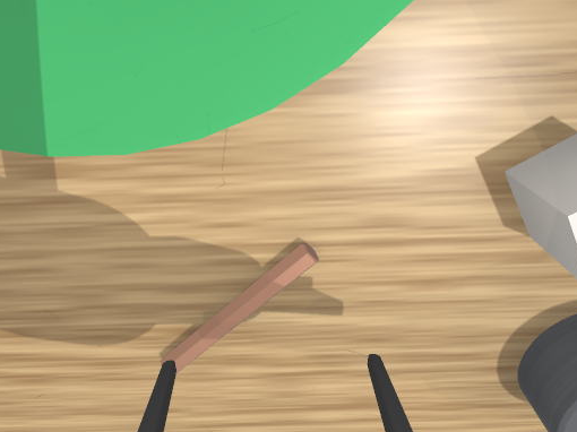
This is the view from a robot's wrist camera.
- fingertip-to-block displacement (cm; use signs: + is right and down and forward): (8, -6, 0)
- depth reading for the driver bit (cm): 16
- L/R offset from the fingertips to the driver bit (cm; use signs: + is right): -1
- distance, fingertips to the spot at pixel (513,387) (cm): 12
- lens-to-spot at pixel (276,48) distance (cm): 11
